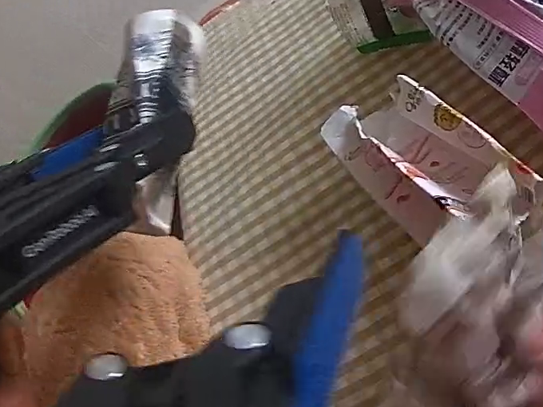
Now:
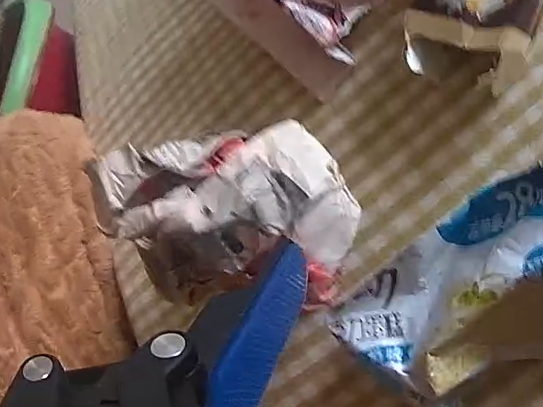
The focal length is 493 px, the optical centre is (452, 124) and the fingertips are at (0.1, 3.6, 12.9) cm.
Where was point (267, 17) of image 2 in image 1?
[415, 203]
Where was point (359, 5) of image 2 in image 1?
[518, 214]
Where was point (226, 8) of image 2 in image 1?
[367, 182]
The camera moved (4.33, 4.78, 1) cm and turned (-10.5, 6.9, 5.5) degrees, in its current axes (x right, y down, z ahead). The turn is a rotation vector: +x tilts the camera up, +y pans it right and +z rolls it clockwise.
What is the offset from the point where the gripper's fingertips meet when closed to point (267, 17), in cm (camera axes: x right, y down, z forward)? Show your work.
Match in image 1: (415, 203)
Lens distortion: too large to triangulate
Depth ≈ 20.4 cm
Right of the camera ≈ -8.2 cm
Down from the camera ≈ -4.8 cm
Offset = (right, down, depth) − fingertips = (-8.2, -4.8, 20.4) − (0.1, 3.6, 12.9) = (-8.3, -8.4, 7.5) cm
Between the fingers? no
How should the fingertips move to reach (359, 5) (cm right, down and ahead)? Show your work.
Match in image 1: (518, 214)
Lens distortion: small
With the camera's turn undone = (518, 214) rotated by (10.5, -6.9, -5.5) degrees = (461, 119)
Disparity in y = 119 − 5 = 114 px
Pixels from centre = 119 − 124 = -5 px
Depth = (focal length × move down − pixels from centre × move ahead) ÷ disparity = (493 × 4.78 − (-5) × 1) ÷ 114 = (2356.54 − (-5)) ÷ 114 = 2361.54 ÷ 114 = 20.7 cm
Right of the camera ≈ -4.0 cm
Down from the camera ≈ -5.2 cm
Offset = (right, down, depth) − fingertips = (-4.0, -5.2, 20.7) − (0.1, 3.6, 12.9) = (-4.1, -8.8, 7.8) cm
Between the fingers? no
